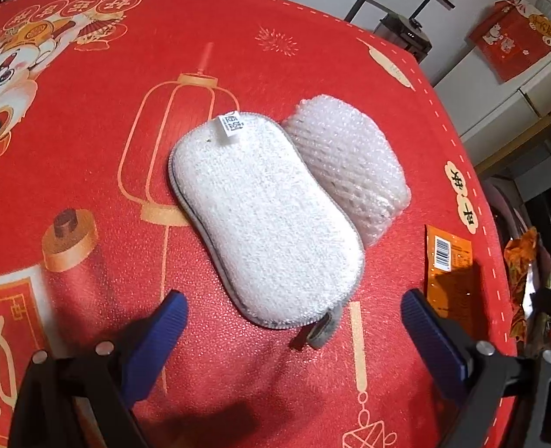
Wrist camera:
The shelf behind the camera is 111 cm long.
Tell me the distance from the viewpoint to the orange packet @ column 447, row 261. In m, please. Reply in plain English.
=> Approximately 0.239m.
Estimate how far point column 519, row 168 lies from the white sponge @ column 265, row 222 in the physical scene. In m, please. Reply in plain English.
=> 3.218m or so.
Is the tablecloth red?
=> Yes, the tablecloth is red.
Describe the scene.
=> A white pad with grey trim lies on a red tablecloth with festive gold designs, next to a bundle of bubble wrap. An orange packet lies to the right, and two dark gripper fingers with blue pads reach in from the bottom. Part of a cluttered room shows beyond the table's edge.
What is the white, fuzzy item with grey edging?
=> It looks like a cleaning sponge or scrubbing pad.
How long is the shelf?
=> The shelf is 111 cm long.
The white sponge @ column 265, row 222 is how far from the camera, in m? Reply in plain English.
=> The depth is 0.161m.
